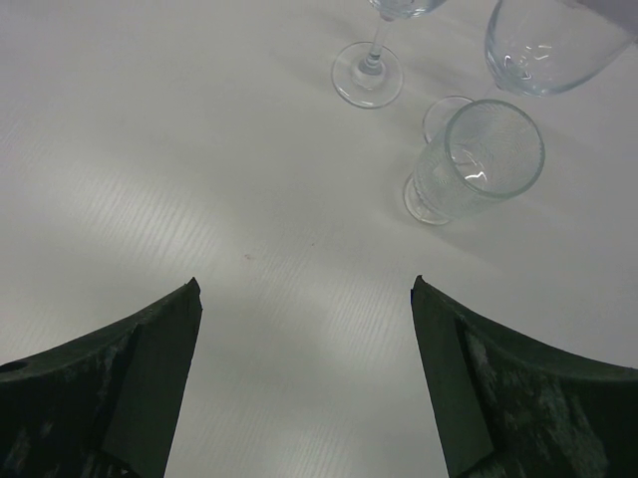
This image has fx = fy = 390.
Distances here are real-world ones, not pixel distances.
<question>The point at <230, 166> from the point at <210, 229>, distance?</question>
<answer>~5.9 cm.</answer>
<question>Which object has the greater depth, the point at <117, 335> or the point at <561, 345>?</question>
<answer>The point at <561, 345>.</answer>
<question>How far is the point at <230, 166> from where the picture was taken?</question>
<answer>~34.8 cm.</answer>
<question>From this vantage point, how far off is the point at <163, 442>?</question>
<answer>~11.3 cm.</answer>
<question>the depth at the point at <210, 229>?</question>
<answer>~33.6 cm.</answer>
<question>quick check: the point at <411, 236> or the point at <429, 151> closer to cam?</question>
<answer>The point at <429, 151>.</answer>
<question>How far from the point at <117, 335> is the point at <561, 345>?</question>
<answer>~37.1 cm.</answer>
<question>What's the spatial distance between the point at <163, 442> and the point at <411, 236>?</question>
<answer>~27.7 cm.</answer>
